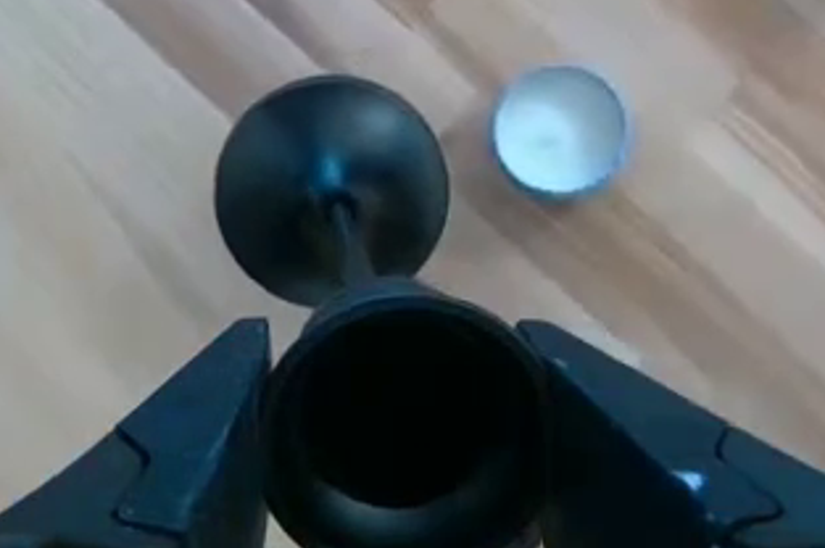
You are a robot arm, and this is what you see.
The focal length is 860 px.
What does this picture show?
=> A black gripper holds a dark goblet-shaped object above a wooden surface, with a small round white tealight nearby.
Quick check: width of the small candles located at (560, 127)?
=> 60 mm
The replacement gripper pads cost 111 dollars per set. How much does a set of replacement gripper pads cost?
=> A set costs 111 dollars.
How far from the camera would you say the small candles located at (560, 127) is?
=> 392 mm
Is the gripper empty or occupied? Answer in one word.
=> Occupied
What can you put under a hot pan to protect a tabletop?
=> A trivet
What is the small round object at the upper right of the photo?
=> A white tealight candle
